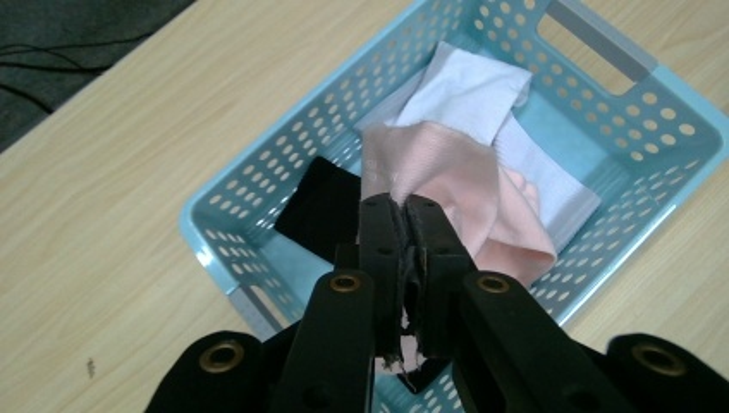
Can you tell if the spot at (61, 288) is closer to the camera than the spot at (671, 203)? no
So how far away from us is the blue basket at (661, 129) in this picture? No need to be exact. About 26 cm from the camera.
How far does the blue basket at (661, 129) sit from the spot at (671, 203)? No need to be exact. Roughly 7 cm in a straight line.
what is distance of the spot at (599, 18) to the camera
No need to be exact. It's about 25 cm away.
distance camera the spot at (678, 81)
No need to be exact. That's 24 cm.
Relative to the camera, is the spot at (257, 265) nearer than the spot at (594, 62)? yes
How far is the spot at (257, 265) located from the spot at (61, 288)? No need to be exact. That's roughly 19 cm.
